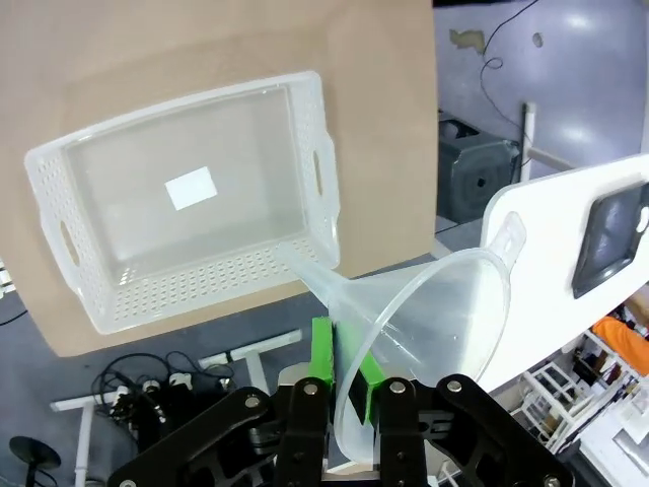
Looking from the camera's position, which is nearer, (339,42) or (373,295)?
(373,295)

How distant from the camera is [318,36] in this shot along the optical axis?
0.357 metres

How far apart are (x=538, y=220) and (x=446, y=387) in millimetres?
664

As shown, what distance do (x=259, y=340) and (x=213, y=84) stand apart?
147.4cm

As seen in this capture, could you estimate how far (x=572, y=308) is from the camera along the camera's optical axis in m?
0.862

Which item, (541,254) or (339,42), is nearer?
(339,42)

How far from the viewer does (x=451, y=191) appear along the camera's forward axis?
3.758 feet

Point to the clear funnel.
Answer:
[422, 305]

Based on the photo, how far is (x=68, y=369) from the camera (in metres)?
1.366

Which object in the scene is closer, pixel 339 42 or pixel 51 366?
pixel 339 42

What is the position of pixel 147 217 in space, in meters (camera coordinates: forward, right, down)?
(0.383, -0.204, -0.038)

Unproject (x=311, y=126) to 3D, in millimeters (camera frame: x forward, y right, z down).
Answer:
(347, -15, -123)

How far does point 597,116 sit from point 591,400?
2470 mm

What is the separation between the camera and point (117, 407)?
1.410 m

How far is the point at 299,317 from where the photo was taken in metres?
1.701

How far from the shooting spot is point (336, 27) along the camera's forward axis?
0.358 m

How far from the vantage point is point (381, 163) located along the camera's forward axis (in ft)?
1.503

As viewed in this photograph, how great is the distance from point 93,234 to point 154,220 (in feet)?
0.254
